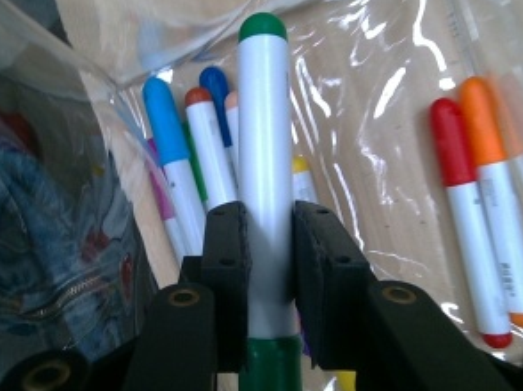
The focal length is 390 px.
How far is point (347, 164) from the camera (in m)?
0.222
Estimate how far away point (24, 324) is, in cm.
23.8
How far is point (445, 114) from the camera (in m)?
0.202
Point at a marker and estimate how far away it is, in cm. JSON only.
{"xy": [452, 153], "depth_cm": 20.1}
